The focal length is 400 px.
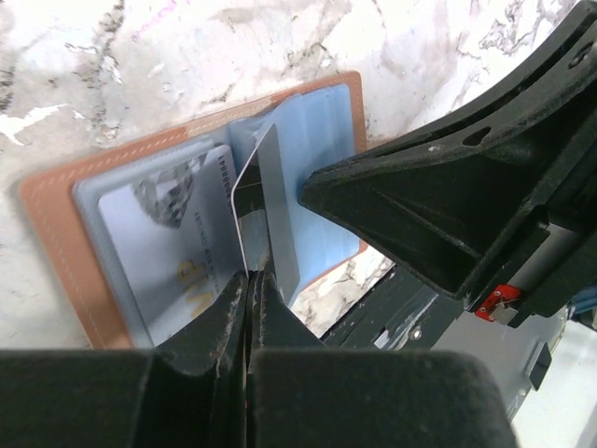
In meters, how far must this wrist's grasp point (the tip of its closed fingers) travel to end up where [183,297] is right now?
0.036

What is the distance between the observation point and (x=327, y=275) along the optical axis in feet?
0.783

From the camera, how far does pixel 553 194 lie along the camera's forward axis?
0.419 ft

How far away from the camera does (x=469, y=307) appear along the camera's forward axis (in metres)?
0.158

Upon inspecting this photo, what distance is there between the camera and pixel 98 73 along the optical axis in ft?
0.403

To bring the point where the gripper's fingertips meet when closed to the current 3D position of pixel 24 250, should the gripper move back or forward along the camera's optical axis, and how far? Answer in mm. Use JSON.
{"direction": "back", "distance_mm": 27}

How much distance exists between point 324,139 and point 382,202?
0.049 meters

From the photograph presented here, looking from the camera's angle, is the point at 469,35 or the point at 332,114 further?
the point at 469,35

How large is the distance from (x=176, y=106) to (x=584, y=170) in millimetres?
132

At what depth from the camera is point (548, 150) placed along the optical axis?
12.5cm

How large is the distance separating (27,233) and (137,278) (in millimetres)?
39

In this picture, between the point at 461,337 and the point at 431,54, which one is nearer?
the point at 431,54

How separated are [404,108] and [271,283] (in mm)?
164

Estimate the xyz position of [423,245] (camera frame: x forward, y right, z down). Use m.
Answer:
(0.167, 0.050, 0.009)

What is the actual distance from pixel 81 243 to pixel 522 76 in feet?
0.530

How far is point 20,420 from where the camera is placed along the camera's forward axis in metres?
0.029

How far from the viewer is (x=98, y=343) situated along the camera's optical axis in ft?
0.464

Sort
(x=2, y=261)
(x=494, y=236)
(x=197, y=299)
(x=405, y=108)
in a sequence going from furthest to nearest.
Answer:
1. (x=405, y=108)
2. (x=197, y=299)
3. (x=494, y=236)
4. (x=2, y=261)

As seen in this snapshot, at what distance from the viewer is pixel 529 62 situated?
14.9 cm

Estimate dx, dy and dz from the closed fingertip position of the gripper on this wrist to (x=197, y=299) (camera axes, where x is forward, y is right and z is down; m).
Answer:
(0.021, -0.027, 0.011)

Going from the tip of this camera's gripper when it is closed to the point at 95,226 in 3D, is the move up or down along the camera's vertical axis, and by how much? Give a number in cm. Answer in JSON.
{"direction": "up", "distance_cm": 2.0}

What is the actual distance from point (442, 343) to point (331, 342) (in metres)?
0.181

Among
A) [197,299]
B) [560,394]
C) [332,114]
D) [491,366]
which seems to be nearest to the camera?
[197,299]

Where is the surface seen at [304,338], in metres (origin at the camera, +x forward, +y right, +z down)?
(0.085, 0.001, 0.024)

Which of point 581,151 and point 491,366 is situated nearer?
point 581,151

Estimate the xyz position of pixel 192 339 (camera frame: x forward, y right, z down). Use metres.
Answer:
(0.082, -0.022, 0.024)

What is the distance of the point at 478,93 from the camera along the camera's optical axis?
31.0 centimetres
